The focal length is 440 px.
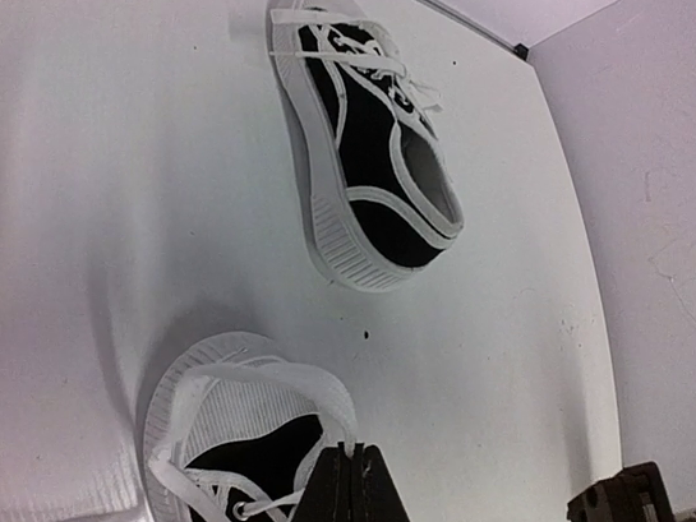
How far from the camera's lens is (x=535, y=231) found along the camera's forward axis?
0.482 metres

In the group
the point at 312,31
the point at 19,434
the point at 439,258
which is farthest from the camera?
the point at 439,258

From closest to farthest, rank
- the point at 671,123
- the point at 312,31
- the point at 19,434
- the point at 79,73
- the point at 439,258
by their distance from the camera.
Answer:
the point at 19,434 < the point at 79,73 < the point at 312,31 < the point at 439,258 < the point at 671,123

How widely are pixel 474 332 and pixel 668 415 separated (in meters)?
0.442

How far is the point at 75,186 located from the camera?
0.195 m

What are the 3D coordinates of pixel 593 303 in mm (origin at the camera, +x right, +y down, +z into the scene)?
(351, 64, 555)

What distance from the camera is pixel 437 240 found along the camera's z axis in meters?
0.234

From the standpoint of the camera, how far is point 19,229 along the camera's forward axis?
0.172 meters

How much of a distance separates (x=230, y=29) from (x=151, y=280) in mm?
191

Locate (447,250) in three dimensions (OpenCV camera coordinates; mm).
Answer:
(85, -8, 366)

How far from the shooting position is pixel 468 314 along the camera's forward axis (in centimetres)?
36.4

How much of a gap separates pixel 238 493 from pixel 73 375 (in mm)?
95

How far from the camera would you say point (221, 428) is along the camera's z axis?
177mm

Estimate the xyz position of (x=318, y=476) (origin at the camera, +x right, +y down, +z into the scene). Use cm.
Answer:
(-0.6, 4.2, 7.8)

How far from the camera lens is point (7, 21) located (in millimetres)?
176

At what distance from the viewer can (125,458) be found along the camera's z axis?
0.180 meters

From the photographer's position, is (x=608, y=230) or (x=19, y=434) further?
(x=608, y=230)

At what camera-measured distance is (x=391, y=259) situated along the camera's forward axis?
0.250 m

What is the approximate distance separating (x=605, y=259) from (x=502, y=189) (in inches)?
11.10

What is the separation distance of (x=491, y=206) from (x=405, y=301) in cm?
17.3

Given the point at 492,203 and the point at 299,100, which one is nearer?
the point at 299,100

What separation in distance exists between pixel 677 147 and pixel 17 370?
75.6 centimetres
